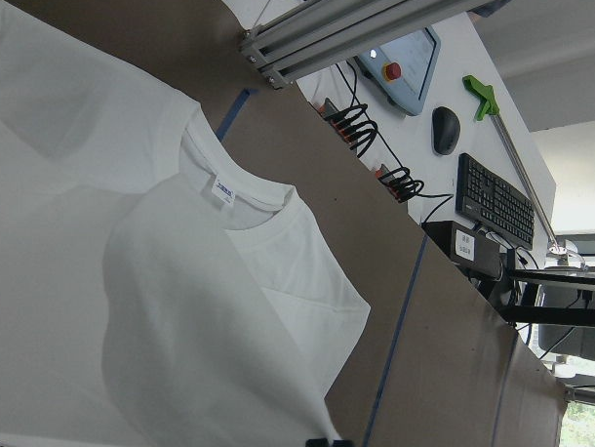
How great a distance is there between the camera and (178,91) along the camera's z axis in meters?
0.447

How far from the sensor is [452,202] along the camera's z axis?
3.355ft

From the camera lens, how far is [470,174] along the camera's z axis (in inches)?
42.15

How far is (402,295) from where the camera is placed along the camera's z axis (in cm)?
69.3

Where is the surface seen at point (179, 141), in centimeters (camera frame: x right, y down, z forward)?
(-11.5, -8.1, 44.4)

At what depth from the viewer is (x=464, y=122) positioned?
109.7cm

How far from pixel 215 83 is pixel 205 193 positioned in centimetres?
11.8

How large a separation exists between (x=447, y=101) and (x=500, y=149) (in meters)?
0.299

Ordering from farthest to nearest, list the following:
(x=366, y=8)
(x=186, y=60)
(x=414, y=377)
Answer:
(x=414, y=377) > (x=186, y=60) > (x=366, y=8)

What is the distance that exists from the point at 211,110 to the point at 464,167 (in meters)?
0.756

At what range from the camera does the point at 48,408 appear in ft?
1.139

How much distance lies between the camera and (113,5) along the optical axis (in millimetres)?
407

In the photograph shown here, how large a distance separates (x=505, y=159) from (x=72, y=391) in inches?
47.83

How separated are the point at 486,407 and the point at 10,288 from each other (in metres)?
0.834

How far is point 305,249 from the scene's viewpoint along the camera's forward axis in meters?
0.553

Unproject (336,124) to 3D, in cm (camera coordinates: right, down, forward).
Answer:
(6.1, -15.6, 71.3)

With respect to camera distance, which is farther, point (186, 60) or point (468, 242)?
point (468, 242)

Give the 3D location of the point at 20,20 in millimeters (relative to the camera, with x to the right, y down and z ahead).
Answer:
(-216, -159, 353)

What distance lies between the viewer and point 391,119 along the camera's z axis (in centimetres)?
88.2

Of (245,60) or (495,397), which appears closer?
(245,60)

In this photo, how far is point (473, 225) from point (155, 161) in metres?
0.872

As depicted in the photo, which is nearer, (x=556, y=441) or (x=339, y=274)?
(x=339, y=274)

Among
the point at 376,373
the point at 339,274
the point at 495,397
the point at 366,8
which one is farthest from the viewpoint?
the point at 495,397
